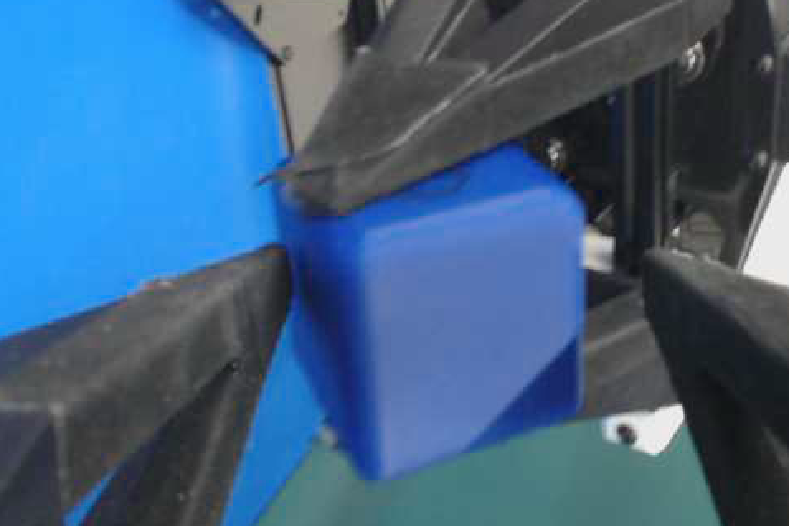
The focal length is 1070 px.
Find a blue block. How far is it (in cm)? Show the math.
Position in the image: (443, 291)
Edge pixels: (322, 352), (581, 268)
Span in pixels = √((581 - 322)² + (352 - 268)²) = 272 px
Real span ≈ 4.0 cm
Distance = focal length · real span / span in pixels = 1070 · 4.0 / 272 = 15.7 cm
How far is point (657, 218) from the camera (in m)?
0.22
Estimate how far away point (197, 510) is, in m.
0.12
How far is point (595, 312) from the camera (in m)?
0.21
